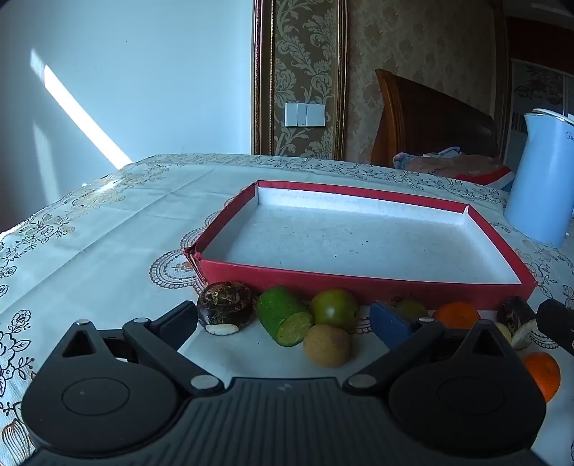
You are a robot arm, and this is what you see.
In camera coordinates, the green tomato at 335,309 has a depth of 17 cm.
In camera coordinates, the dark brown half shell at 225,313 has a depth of 17 cm.
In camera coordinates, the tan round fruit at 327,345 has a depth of 15 cm.
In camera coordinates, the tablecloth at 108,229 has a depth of 31 cm.
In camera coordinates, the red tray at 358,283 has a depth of 19 cm.
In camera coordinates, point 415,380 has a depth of 6 cm.
